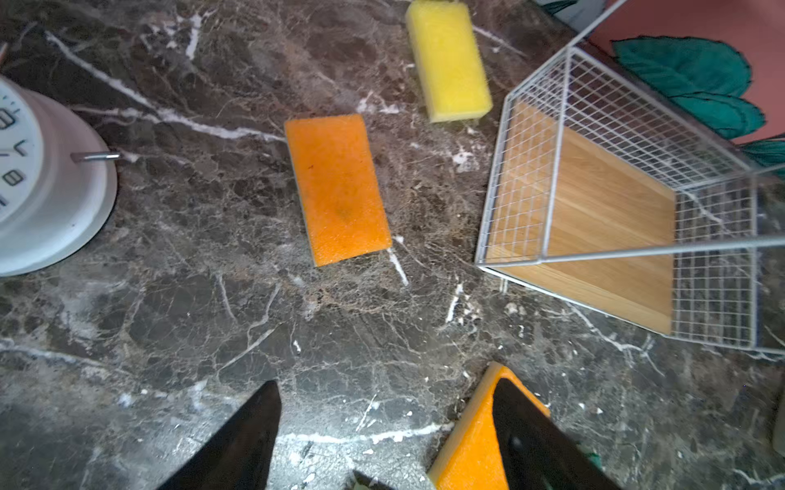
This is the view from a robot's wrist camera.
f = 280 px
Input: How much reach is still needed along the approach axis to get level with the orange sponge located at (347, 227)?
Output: 149 mm forward.
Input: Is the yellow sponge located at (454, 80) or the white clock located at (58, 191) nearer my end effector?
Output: The white clock, it's closer.
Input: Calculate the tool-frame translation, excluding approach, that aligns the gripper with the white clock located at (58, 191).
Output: To center the white clock located at (58, 191) on the tool axis, the gripper moves 192 mm left and 38 mm up.
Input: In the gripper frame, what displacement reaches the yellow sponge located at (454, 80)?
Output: You'd move 71 mm right, 95 mm up and 261 mm forward.
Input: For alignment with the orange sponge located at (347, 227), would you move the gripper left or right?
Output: That's left.
